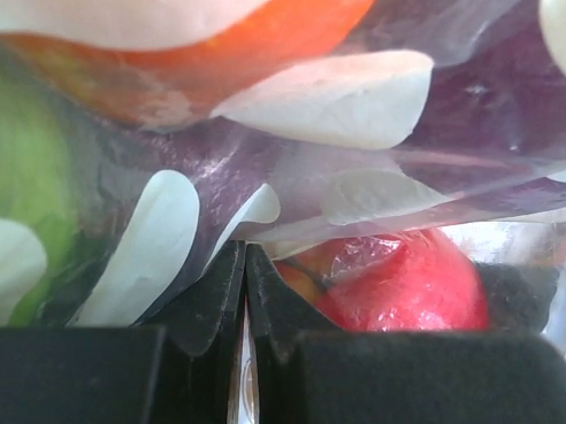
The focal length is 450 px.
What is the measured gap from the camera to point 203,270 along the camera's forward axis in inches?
4.42

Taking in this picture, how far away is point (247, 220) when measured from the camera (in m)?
0.117

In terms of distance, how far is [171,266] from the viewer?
0.102 m

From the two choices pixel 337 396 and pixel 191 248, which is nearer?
pixel 337 396

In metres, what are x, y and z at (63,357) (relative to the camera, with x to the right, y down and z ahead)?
(-0.016, 0.011, 0.032)

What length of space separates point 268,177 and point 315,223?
2.4cm

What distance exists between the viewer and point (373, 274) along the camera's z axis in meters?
0.140

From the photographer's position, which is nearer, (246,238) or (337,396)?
(337,396)

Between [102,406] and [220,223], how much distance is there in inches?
3.15

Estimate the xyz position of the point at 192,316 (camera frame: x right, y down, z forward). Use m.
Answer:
(-0.017, 0.020, 0.085)

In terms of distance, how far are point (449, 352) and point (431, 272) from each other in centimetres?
11.7

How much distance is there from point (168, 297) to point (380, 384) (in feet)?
0.236

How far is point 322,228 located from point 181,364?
3.22 inches

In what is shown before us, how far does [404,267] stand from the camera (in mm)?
142

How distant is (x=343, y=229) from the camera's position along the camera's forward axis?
0.411 ft

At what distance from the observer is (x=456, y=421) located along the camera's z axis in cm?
3.1

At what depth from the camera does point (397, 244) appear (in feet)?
0.461

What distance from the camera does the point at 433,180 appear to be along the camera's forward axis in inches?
4.23

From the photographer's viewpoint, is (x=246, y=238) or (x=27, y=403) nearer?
(x=27, y=403)

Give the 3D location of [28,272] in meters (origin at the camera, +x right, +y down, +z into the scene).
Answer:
(-0.041, 0.010, 0.070)
